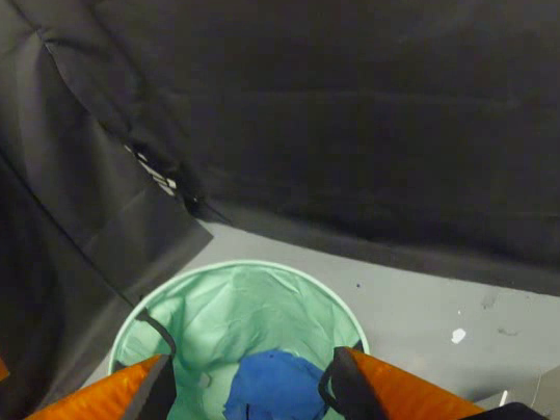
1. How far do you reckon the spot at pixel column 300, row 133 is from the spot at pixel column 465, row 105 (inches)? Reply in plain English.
Just about 15.4 inches.
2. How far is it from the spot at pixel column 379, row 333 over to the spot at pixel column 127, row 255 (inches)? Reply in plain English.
32.0 inches
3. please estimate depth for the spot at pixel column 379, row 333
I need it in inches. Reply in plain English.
Estimated at 31.4 inches.
